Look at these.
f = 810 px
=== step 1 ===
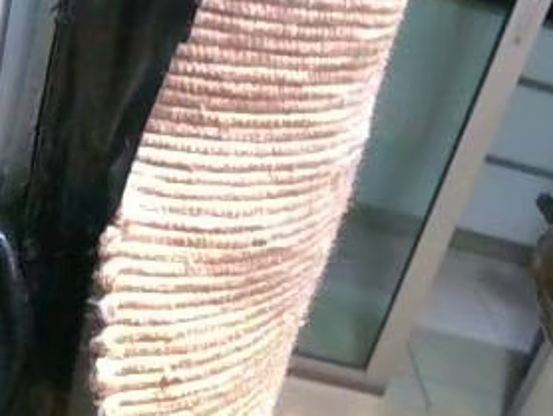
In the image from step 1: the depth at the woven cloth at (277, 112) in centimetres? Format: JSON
{"answer_cm": 8.7}
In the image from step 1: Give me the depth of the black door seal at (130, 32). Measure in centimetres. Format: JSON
{"answer_cm": 8.0}
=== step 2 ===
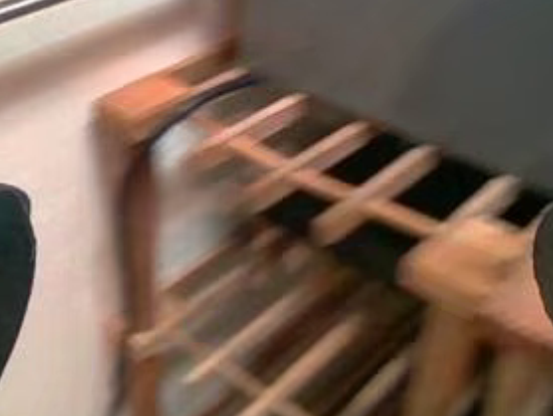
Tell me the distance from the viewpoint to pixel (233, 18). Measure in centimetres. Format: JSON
{"answer_cm": 50.4}
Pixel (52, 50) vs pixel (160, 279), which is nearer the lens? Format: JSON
{"answer": "pixel (52, 50)"}
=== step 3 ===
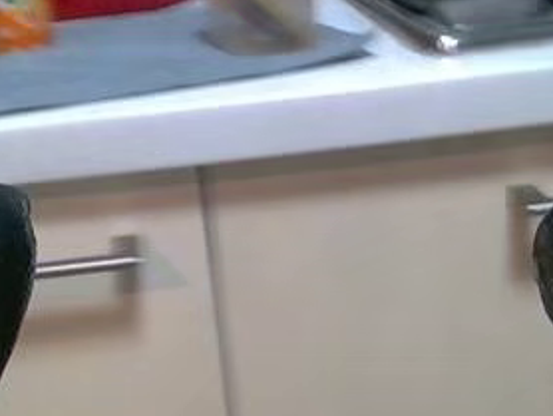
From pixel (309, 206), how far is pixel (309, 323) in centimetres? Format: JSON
{"answer_cm": 8.1}
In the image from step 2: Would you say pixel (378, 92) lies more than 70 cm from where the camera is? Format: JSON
{"answer": false}
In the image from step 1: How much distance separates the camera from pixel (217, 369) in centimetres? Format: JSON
{"answer_cm": 9.8}
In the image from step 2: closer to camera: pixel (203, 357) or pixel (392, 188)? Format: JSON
{"answer": "pixel (392, 188)"}
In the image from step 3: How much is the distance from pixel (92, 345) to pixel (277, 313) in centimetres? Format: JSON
{"answer_cm": 11.9}
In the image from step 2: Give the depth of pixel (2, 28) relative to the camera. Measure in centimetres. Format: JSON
{"answer_cm": 38.5}
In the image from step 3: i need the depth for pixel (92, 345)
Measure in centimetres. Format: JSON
{"answer_cm": 51.1}
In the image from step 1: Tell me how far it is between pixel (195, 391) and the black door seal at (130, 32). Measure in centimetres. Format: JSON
{"answer_cm": 4.3}
